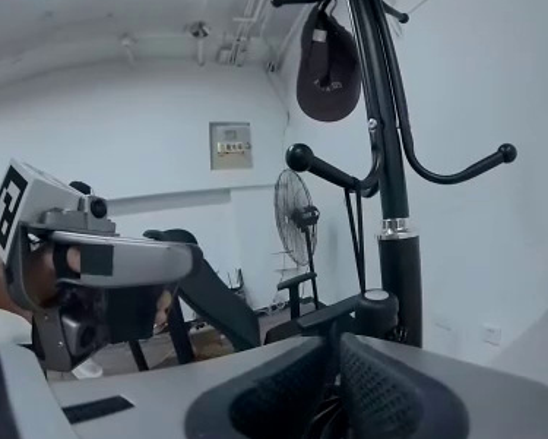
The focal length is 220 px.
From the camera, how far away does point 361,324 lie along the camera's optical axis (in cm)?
18.0

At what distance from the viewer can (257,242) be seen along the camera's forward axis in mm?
2655

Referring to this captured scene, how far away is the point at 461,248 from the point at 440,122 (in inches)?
25.24

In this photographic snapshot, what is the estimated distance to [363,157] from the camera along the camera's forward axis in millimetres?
1453

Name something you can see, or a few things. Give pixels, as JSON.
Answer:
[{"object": "short black bar", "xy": [348, 315]}]

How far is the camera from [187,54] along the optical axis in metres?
2.470

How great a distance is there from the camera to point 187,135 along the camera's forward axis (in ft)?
8.140

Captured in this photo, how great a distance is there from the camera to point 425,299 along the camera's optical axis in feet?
3.374

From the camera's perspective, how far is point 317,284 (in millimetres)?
2417

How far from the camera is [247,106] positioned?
8.839 ft

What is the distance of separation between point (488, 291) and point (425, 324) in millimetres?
478

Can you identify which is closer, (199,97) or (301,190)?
(301,190)

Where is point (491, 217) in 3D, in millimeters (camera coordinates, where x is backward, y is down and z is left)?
(-647, -18, -903)

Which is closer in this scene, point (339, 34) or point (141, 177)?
point (339, 34)

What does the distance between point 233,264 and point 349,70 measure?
7.914ft

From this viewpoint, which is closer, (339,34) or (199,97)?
(339,34)

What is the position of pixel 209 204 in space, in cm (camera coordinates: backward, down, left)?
(-257.6, -17.5, 73.7)

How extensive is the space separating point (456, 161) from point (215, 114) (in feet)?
8.407
